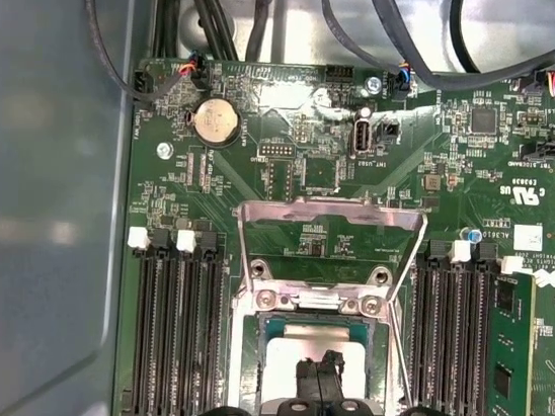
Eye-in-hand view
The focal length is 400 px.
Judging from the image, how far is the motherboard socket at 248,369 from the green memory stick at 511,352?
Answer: About 11.1cm.
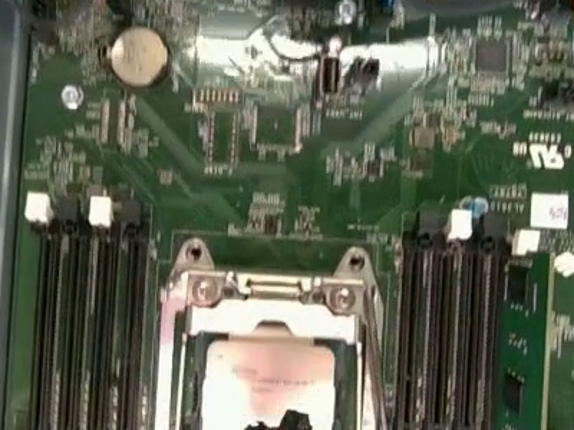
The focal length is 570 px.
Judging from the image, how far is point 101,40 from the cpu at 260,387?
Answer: About 13.3cm.
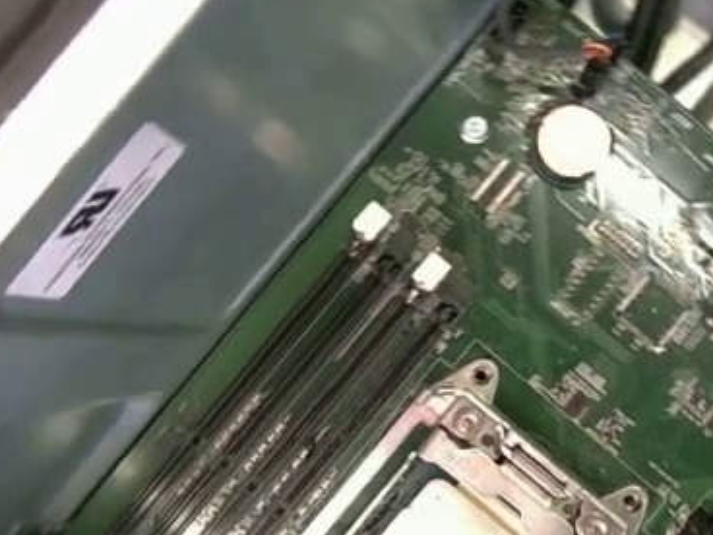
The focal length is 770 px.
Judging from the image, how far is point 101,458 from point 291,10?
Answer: About 14.8cm.
